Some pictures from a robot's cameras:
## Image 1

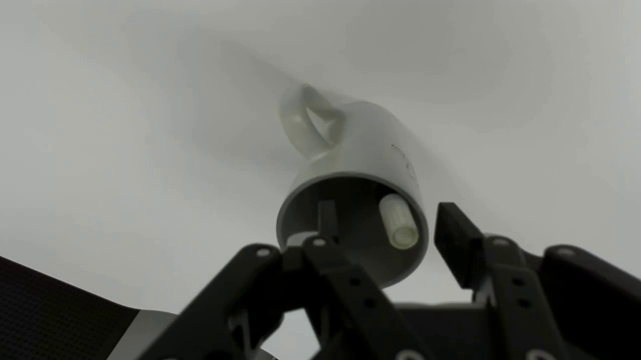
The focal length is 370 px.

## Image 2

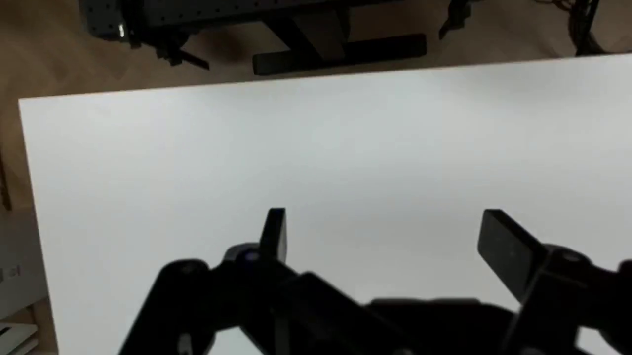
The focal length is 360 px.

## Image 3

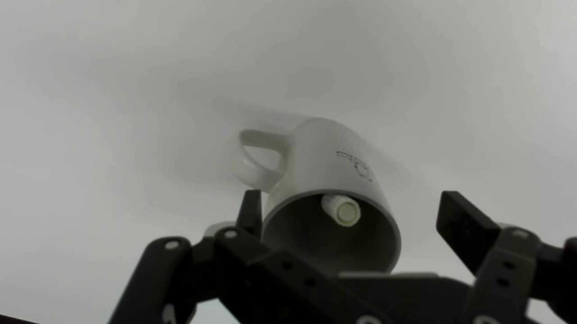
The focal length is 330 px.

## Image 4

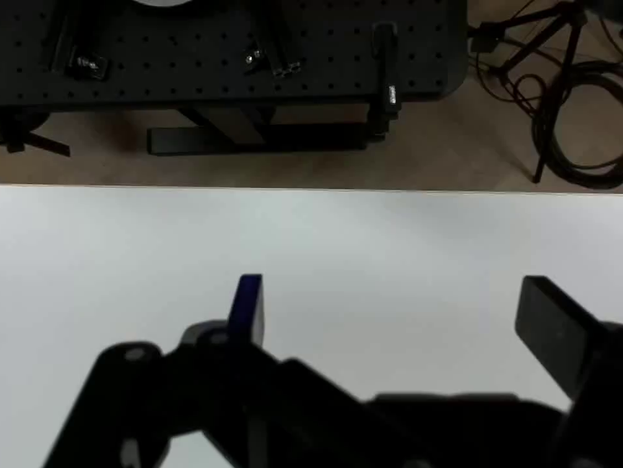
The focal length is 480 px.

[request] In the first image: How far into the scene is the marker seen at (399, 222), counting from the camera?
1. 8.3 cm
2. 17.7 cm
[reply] 2. 17.7 cm
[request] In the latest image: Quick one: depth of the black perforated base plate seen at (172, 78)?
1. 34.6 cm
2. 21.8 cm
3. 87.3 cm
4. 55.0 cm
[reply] 4. 55.0 cm
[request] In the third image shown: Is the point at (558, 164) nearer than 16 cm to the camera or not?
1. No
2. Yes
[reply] 1. No
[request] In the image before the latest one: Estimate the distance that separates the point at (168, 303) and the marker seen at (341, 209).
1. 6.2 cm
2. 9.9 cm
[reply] 2. 9.9 cm
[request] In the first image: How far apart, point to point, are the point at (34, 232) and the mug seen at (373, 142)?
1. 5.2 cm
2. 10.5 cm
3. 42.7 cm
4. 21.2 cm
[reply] 3. 42.7 cm
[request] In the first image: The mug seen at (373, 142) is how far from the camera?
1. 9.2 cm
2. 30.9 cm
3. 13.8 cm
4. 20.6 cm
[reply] 4. 20.6 cm
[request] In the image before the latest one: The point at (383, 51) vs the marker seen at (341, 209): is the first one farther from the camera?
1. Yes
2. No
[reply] 1. Yes
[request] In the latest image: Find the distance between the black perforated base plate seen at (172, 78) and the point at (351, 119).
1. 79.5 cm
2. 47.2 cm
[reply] 1. 79.5 cm
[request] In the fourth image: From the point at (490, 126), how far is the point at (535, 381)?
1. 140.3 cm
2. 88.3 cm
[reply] 2. 88.3 cm
